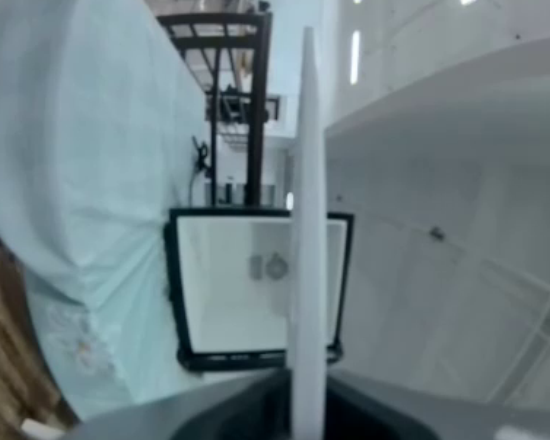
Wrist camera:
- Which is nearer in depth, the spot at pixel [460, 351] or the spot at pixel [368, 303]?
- The spot at pixel [460, 351].
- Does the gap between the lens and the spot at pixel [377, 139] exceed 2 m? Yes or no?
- Yes.
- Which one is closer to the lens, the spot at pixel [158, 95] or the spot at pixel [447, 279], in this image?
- The spot at pixel [158, 95].
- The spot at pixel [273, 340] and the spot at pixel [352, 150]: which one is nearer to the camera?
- The spot at pixel [273, 340].
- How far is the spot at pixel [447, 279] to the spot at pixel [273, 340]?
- 2.71 m.
